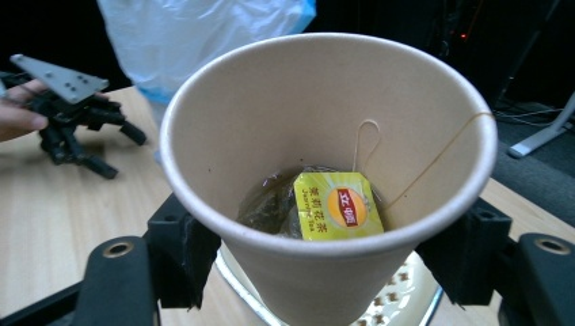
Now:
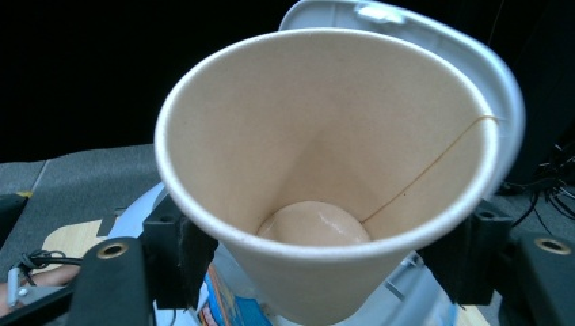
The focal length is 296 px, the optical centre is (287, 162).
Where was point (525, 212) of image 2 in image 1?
hidden
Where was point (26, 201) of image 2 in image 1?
out of view
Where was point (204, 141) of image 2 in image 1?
moved
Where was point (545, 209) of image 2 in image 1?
hidden
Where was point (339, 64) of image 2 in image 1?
moved
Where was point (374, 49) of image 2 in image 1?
moved
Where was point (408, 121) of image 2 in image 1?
moved
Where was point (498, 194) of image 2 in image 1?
hidden
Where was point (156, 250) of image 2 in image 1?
on the gripper
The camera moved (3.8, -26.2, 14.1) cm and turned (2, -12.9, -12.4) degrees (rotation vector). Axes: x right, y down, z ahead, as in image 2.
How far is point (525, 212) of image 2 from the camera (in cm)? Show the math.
Same point in image 1: hidden, so can't triangulate
Estimated depth ~ 138.9 cm
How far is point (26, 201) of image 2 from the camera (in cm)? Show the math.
Same point in image 1: out of view, so can't triangulate
Estimated depth ~ 140.3 cm
